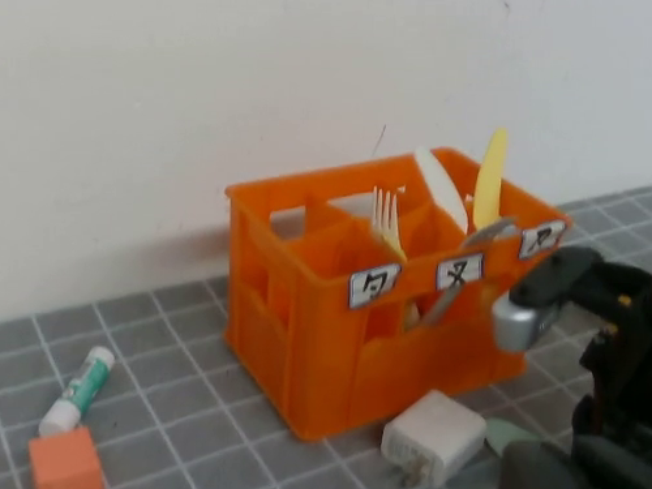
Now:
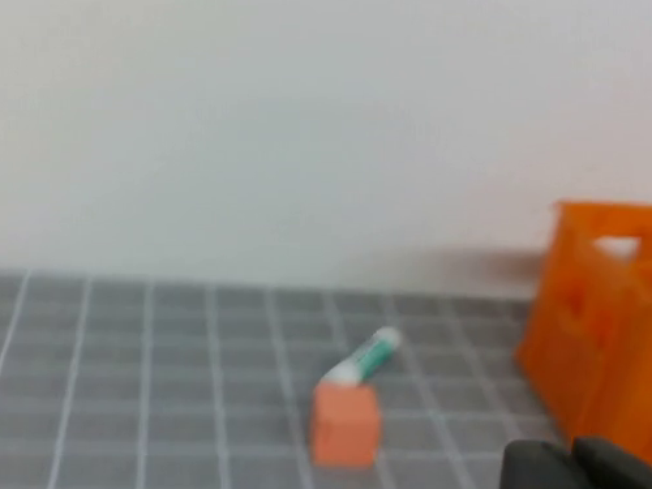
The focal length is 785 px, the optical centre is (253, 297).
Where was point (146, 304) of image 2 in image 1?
out of view
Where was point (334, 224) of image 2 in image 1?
[20, 248]
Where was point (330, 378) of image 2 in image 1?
[46, 427]
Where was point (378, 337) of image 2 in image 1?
[91, 360]
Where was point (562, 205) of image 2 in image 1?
[234, 191]
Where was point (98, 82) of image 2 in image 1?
out of view
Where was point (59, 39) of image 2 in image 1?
out of view
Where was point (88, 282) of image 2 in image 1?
out of view
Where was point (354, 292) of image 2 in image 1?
[62, 310]
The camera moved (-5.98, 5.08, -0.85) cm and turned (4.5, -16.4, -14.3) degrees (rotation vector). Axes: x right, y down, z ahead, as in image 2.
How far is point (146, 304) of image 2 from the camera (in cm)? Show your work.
Match in image 1: out of view, so can't triangulate
Depth ~ 63.3 cm
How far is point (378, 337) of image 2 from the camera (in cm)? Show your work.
Match in image 1: (91, 360)
Lens distortion: small
With the camera's turn undone = (91, 360) rotated by (-4.5, 16.4, 14.3) degrees = (297, 407)
Shift in x = 297 - 378 = -81 px
Pixels from centre = 297 - 253 = 44 px
Depth = (focal length * move right - pixels from centre * move ahead) / shift = (785 * (-5.98) - 44 * (-0.85)) / (-81) = (-4694.3 - (-37.4)) / (-81) = -4656.9 / (-81) = 57.5 cm
